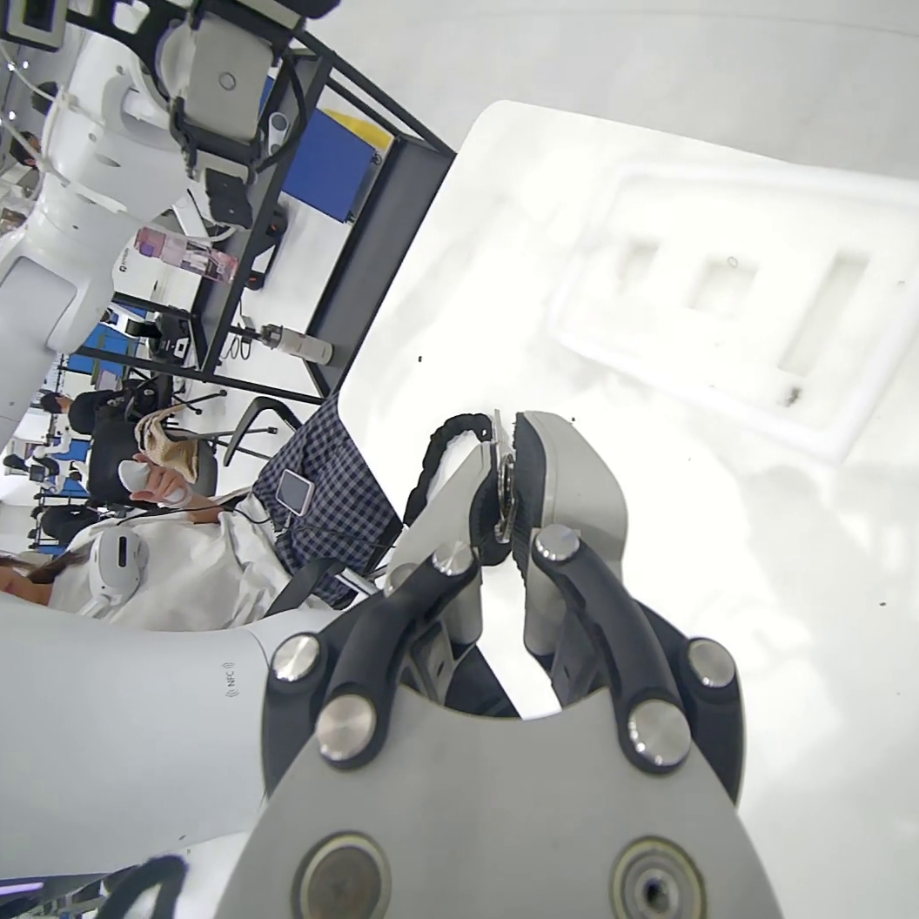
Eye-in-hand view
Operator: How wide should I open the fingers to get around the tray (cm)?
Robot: Around 21.0 centimeters.
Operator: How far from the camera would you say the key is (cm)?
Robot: Around 11.7 centimeters.
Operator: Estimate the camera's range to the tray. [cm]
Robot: Around 26.7 centimeters.
